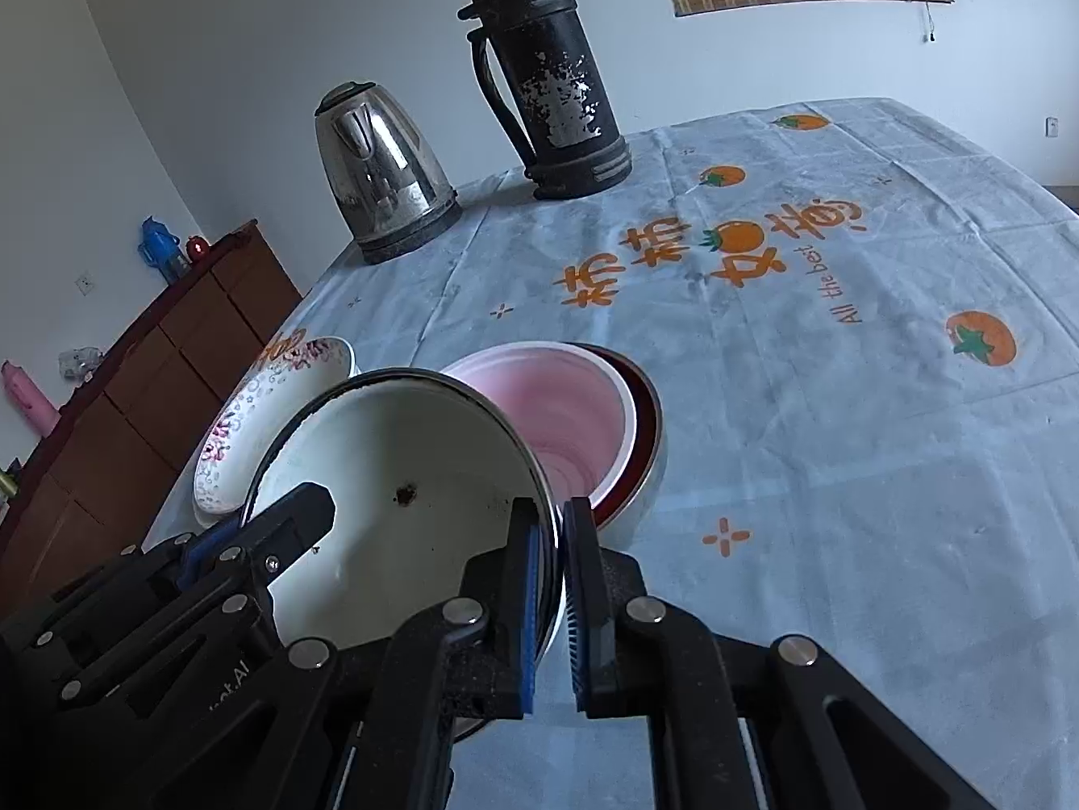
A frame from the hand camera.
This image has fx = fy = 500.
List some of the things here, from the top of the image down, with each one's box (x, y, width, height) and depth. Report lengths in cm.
silver electric kettle: [315, 81, 146, 182], 59.2 cm
white floral plate: [194, 328, 164, 196], 39.6 cm
pink plastic bowl: [443, 342, 193, 165], 24.3 cm

